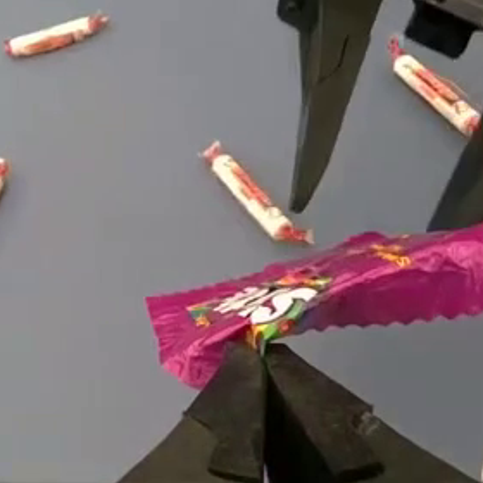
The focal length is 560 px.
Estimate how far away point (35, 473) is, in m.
0.256
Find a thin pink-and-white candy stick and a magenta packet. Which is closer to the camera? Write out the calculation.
Thin pink-and-white candy stick: at (80, 28), depth ~ 41.6 cm
Magenta packet: at (402, 278), depth ~ 11.0 cm
Comparison: 11.0 < 41.6
Closer: magenta packet
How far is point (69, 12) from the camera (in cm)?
44.4
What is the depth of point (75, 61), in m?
0.409
